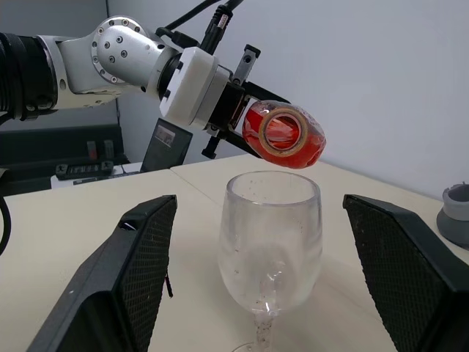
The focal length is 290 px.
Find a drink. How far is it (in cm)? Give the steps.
Location: (287, 140)
Opposite edges: (244, 121), (324, 148)
Size in pixels = sqrt((324 - 244)^2 + (148 - 121)^2) = 84 px
Real size: about 6.6 cm
Depth = focal length * real size / size in pixels = 290 * 6.6 / 84 = 22.8 cm
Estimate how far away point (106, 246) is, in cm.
6.7
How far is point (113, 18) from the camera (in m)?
0.250
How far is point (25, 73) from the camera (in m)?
0.225
